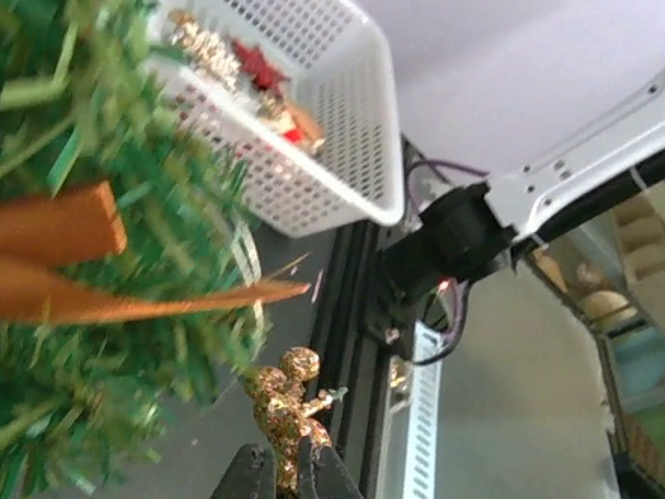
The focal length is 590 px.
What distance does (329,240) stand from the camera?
61.5cm

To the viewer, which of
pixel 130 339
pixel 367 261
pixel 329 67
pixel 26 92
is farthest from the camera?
pixel 329 67

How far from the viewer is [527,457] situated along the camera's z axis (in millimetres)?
678

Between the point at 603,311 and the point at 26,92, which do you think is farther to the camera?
the point at 603,311

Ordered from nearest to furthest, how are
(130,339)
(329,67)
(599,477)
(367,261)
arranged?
(130,339) → (367,261) → (329,67) → (599,477)

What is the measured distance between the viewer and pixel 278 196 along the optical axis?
0.505m

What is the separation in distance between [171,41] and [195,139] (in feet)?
1.651

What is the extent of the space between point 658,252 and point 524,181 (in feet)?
7.502

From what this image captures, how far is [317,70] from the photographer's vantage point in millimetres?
745

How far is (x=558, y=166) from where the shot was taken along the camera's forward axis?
1.714ft

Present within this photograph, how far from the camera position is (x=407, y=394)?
57.4 cm

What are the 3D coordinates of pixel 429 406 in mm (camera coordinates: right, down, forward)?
(95, 155, 590)

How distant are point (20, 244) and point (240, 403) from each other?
0.350m

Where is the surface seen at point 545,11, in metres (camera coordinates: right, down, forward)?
(0.262, -0.295, 0.765)

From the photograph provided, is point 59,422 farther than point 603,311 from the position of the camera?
No

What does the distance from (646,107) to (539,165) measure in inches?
3.52

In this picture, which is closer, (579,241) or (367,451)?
(367,451)

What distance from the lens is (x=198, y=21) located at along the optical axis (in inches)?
24.59

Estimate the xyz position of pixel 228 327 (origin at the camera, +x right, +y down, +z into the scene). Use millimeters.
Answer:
(-24, 18, 133)

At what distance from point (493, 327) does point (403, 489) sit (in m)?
0.338

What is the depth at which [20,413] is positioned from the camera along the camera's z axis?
0.103m

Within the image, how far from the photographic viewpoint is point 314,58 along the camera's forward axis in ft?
2.424

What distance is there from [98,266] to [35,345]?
0.018 m
